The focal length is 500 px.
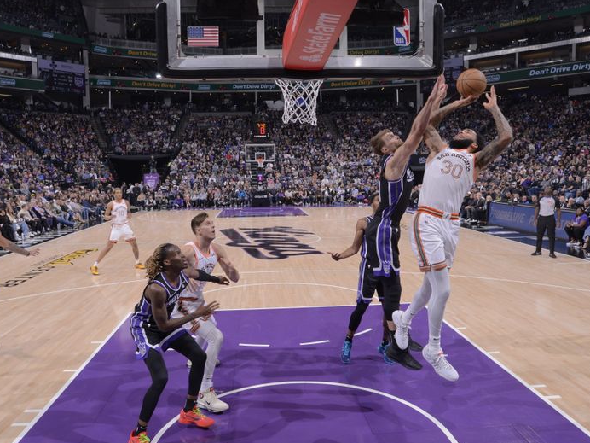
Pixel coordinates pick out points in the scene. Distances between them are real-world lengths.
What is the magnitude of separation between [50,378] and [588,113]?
31721 mm

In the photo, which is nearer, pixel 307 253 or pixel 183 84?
pixel 307 253

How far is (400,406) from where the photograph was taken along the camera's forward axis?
166 inches

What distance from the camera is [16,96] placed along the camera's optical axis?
34.4 metres

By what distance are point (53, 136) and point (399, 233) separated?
31.2 metres

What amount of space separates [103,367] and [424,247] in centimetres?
349

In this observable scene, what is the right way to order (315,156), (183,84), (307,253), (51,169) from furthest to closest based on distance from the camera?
1. (183,84)
2. (315,156)
3. (51,169)
4. (307,253)

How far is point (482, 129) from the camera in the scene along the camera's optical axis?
32.8m

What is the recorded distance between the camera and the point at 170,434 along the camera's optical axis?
3804 millimetres

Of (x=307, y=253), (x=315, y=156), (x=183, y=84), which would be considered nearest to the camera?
(x=307, y=253)

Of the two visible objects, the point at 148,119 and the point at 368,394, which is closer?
the point at 368,394

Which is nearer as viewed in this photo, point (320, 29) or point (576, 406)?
point (576, 406)

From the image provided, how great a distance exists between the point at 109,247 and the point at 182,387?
6.06 meters

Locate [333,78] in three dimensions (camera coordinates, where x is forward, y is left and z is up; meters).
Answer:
(7.06, -0.55, 2.04)

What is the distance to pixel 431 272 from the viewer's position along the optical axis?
13.7 ft

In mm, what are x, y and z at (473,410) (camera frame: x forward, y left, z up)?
(4111, -1471, -1559)

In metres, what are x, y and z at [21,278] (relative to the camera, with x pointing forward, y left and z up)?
(9.91, 5.49, -1.15)

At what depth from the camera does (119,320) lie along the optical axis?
6.93 m

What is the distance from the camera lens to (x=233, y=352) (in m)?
5.56

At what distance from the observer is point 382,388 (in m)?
4.57

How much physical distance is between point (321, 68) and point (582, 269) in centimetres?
697

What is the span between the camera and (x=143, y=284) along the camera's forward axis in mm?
9214

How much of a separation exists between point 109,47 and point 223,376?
117ft
